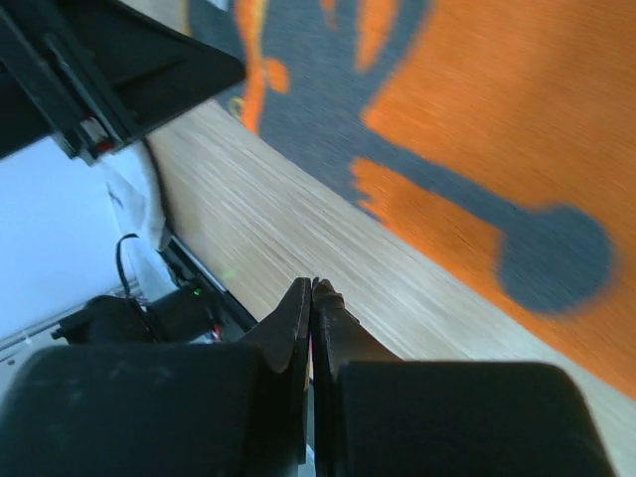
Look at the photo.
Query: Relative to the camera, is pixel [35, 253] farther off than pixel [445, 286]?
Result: Yep.
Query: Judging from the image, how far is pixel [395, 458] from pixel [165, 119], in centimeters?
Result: 19.5 cm or so.
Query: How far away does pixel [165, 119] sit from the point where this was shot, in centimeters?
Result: Depth: 19.0 cm.
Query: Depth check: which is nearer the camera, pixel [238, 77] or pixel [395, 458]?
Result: Pixel [395, 458].
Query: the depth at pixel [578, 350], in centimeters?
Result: Somewhere near 14.9 cm.
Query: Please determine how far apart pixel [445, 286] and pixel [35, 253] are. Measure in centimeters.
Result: Roughly 66.0 cm in a straight line.
